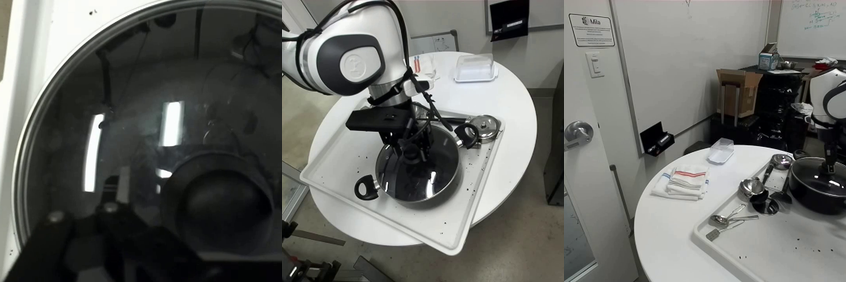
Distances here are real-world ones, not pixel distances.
For the log: distance between the spot at pixel x=271, y=210 and the spot at pixel x=56, y=9? No need to be exact. Write numbers in words. Two hundred eighty-two millimetres
For the log: distance between the spot at pixel x=34, y=25 and the spot at pixel x=14, y=125? No need to be exact. Write numbers in words. One hundred three millimetres
For the log: distance between the spot at pixel x=61, y=109 and the spot at pixel x=41, y=77? No need to be exact. Write numbers in words. One hundred thirty millimetres
I want to know how far the spot at pixel x=271, y=210 is from the camera. No need to be exact. Write numbers in words. One hundred forty-nine millimetres
Depth check: which is nearer the camera, the spot at pixel x=30, y=17 or the spot at pixel x=61, y=109? The spot at pixel x=61, y=109
Does the gap between the lens and the spot at pixel x=34, y=25 exceed 600 millimetres? Nope
Find the distance between the spot at pixel x=14, y=125 and the camera. No need to be exact. Write numbers in words. Three hundred thirty-one millimetres
